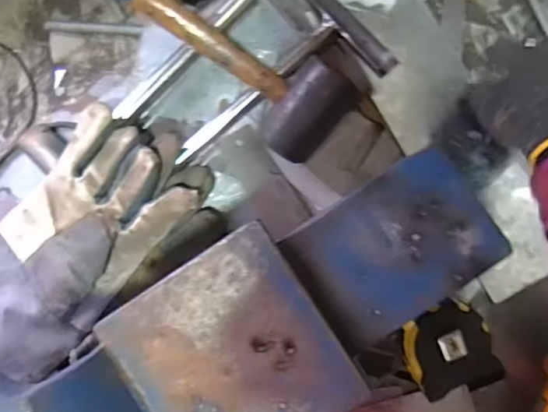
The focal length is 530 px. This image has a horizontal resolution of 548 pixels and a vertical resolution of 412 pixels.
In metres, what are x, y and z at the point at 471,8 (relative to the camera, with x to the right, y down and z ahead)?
(0.394, -0.395, 1.077)

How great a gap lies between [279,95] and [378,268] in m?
0.201

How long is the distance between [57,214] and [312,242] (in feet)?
0.900

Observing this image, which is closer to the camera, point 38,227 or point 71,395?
point 71,395

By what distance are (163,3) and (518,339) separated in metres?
0.479

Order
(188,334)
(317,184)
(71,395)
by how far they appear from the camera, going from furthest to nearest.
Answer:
(317,184) → (188,334) → (71,395)

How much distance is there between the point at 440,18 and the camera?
1086 mm

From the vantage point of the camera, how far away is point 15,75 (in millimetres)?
1125

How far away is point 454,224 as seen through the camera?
400mm

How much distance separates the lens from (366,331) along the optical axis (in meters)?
0.405

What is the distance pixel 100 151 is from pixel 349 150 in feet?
0.855

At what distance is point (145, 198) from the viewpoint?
1.706 ft

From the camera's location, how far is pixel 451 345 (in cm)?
50.6

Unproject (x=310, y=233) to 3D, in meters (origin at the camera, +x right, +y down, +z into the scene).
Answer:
(0.028, 0.021, 0.410)

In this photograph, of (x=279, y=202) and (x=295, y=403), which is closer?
(x=295, y=403)

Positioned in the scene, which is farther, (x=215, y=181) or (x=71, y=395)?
(x=215, y=181)

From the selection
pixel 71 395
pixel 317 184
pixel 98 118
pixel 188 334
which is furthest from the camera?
pixel 317 184

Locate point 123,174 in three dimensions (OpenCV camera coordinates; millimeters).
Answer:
(-151, -32, 517)

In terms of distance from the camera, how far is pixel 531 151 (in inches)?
17.13

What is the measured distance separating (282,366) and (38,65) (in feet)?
3.279

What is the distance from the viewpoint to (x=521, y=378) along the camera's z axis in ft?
1.810

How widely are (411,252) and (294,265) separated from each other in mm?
88

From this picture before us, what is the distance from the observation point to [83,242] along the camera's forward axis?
49.5cm
